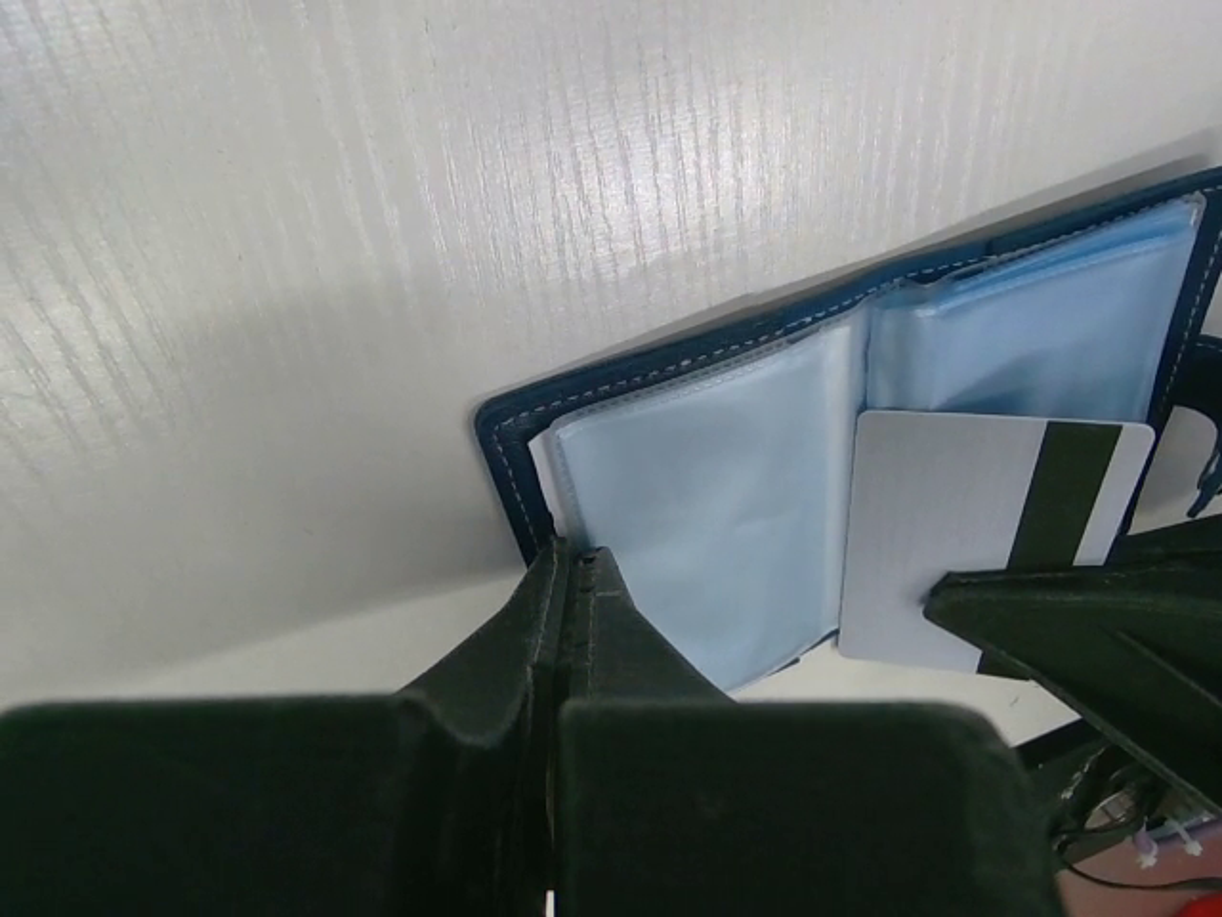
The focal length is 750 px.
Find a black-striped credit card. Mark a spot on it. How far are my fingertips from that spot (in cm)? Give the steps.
Where the fingertips would meet: at (583, 562), depth ≈ 14.9 cm
Black-striped credit card: at (957, 491), depth ≈ 16.1 cm
Forward = object depth - fingertip depth = 16.1 - 14.9 = 1.2 cm
Right of the fingertips ≈ 8.0 cm
Down from the fingertips ≈ -1.3 cm
Straight-line distance = √(forward² + right² + down²) = √(1.2² + 8.0² + (-1.3)²) = 8.2 cm
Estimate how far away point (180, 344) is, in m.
0.11
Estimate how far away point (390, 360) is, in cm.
11.9
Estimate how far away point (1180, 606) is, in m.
0.15
